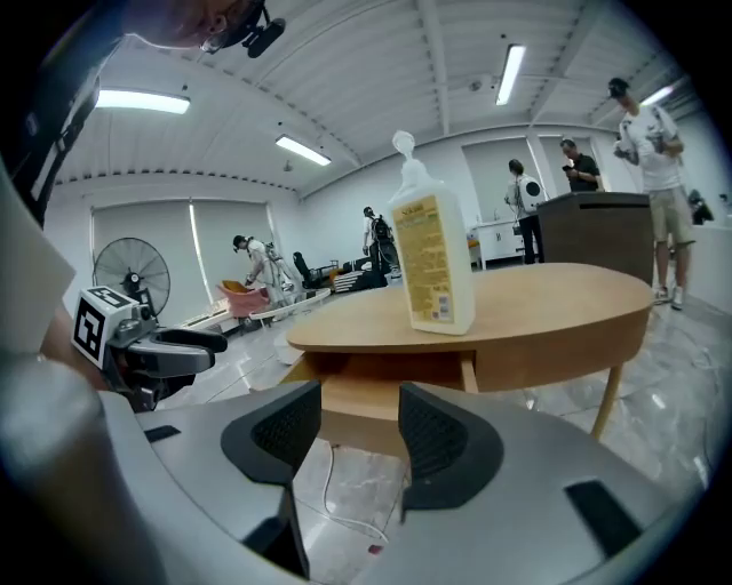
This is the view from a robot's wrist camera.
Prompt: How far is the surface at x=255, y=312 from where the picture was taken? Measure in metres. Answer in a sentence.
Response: In camera coordinates, the surface at x=255, y=312 has a depth of 1.14 m.

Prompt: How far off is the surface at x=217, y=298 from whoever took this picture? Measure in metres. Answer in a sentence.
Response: The scene depth at the surface at x=217, y=298 is 2.59 m.

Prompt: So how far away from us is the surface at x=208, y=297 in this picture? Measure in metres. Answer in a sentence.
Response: The z-distance from the camera to the surface at x=208, y=297 is 2.44 m.

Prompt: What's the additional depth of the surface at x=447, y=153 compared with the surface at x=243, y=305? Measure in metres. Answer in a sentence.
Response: With the surface at x=243, y=305 set to zero depth, the surface at x=447, y=153 sits at 0.37 m.

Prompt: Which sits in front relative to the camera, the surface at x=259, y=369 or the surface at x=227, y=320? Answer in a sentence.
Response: Depth-wise, of the surface at x=259, y=369 and the surface at x=227, y=320, the nearer is the surface at x=259, y=369.

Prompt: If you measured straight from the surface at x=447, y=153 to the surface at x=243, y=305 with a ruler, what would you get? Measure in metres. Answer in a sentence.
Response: A string stretched from the surface at x=447, y=153 to the surface at x=243, y=305 would measure 4.52 m.

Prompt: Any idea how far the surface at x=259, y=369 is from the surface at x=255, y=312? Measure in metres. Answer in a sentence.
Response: A straight line from the surface at x=259, y=369 to the surface at x=255, y=312 would be 0.46 m long.

